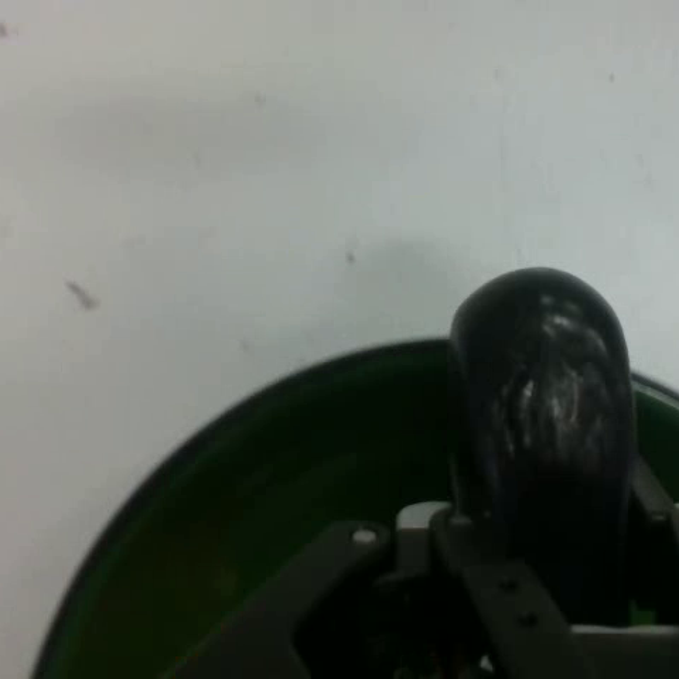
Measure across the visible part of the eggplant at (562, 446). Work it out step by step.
True size ~ 2.9 cm
Endpoints: (473, 455), (635, 440)
Apparent size = sqrt((635 - 473)**2 + (455 - 440)**2) = 163 px
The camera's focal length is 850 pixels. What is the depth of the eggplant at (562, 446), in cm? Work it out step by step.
Distance = focal length * true size / apparent size = 850 * 2.9 / 163 = 15.1 cm
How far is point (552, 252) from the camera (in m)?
0.272
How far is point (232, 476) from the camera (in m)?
0.241
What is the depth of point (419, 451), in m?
0.247
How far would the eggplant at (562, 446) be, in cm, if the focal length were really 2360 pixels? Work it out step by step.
Distance = focal length * true size / apparent size = 2360 * 2.9 / 163 = 42.0 cm
